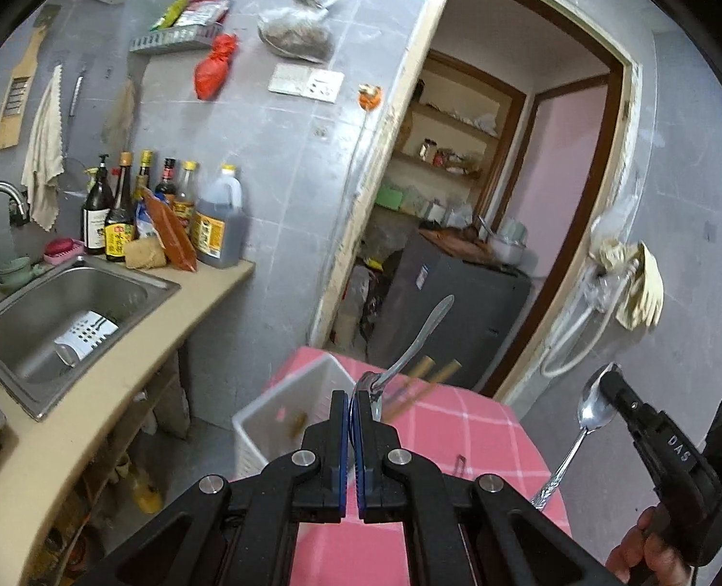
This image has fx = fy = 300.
Question: Answer this for the image: pixel column 136, row 319 closer to the camera than pixel column 255, row 101?
Answer: Yep

Question: Work out how far pixel column 578, row 491 is from the camera's viewpoint. Give it in centimetres.
Answer: 54.9

Question: How much greater is the camera distance to pixel column 521, row 181 than to pixel column 386, row 83? Give it in centimetres.
Answer: 95.7

Question: what is distance of pixel column 551, row 183 to the camera
Give it in centimetres.
Answer: 122.9

Question: Need depth of pixel column 227, row 110 from the camera. Give it in centimetres.
Answer: 60.9

